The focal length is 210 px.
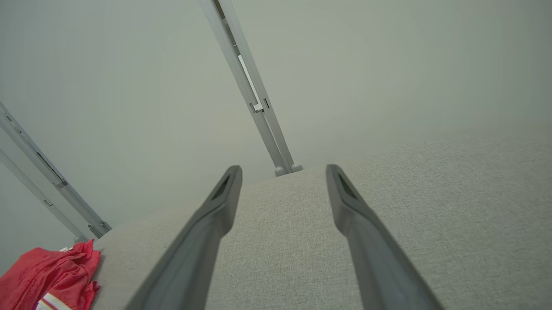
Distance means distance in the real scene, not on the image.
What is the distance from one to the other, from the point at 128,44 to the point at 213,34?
11.76 inches

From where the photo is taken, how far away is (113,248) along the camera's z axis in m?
0.493

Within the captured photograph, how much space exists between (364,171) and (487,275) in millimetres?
226

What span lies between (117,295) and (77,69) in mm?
816

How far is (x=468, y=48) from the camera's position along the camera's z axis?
0.578 m

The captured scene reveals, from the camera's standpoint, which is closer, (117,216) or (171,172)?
(171,172)

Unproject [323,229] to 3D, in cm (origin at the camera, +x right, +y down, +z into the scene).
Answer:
(6.7, 10.8, 30.5)

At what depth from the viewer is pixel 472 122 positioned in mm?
667

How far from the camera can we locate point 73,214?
3.183 feet

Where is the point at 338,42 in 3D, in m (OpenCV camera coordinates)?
(0.181, -0.326, 0.611)

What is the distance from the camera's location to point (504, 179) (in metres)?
0.272

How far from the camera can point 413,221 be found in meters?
0.265

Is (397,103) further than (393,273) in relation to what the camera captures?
Yes

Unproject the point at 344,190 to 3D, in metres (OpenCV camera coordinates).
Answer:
(0.029, 0.016, 0.091)

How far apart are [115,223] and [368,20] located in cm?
141.6

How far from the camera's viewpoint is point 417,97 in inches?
25.73

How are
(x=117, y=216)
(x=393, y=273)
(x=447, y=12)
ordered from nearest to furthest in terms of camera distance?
(x=393, y=273) < (x=447, y=12) < (x=117, y=216)

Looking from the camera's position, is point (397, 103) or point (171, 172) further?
point (171, 172)

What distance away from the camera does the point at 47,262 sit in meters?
0.367

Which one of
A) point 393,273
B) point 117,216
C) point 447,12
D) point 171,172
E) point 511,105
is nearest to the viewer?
point 393,273

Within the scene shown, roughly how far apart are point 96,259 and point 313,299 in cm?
48.5

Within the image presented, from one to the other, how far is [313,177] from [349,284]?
23.9 centimetres

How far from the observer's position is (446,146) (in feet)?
1.241
